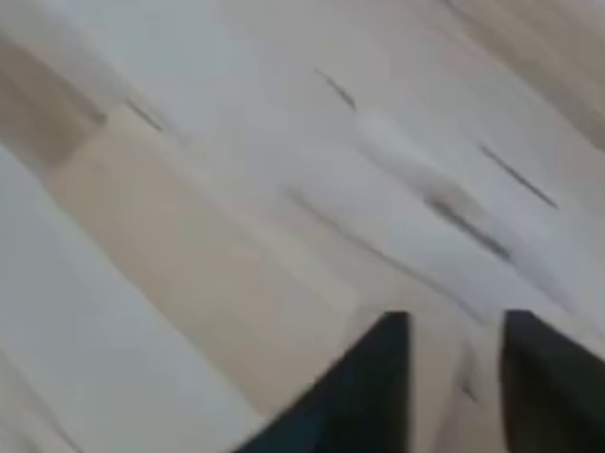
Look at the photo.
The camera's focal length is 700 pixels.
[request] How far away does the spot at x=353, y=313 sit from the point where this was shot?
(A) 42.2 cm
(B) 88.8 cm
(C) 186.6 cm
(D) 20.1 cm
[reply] (D) 20.1 cm
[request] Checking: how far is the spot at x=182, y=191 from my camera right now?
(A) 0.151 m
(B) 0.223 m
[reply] (B) 0.223 m
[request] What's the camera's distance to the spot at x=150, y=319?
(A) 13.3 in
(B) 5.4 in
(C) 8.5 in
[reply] (C) 8.5 in
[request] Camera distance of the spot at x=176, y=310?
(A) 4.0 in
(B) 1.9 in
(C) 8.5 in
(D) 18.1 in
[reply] (C) 8.5 in
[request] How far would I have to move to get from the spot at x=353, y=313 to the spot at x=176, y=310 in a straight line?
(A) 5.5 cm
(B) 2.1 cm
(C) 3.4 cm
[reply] (A) 5.5 cm
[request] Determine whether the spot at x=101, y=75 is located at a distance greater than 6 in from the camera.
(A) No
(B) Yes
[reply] (B) Yes
